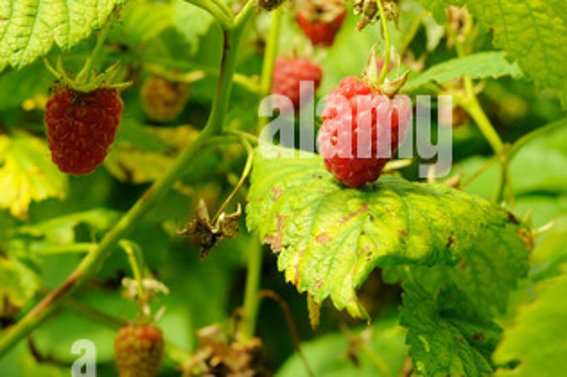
the green stem at pixel x=151, y=194 to the ripe red raspberry at pixel x=361, y=131 dist	2 inches
the ripe red raspberry at pixel x=361, y=131 z distance from camera	11 inches
depth at the large veined leaf at pixel x=361, y=225	11 inches
